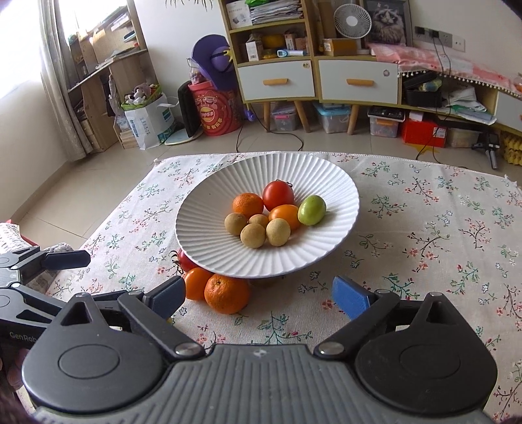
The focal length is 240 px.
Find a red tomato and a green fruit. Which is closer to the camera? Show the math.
Red tomato: at (278, 193), depth ≈ 28.0 cm
Green fruit: at (312, 209), depth ≈ 24.1 cm
Depths: 24.1 < 28.0
Closer to the camera: green fruit
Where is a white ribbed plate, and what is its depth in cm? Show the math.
Position in the image: (202, 236)
Edge pixels: (175, 234), (358, 197)
Size in pixels = √((358 − 175)² + (234 − 197)²) = 187 px
True size ≈ 19.9 cm
Distance = focal length × true size / size in pixels = 240 × 19.9 / 187 = 25.5 cm
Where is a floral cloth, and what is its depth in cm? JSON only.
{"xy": [437, 227], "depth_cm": 24.1}
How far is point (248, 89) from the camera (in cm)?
107.6
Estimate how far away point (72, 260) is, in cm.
19.3
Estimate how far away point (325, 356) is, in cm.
5.2
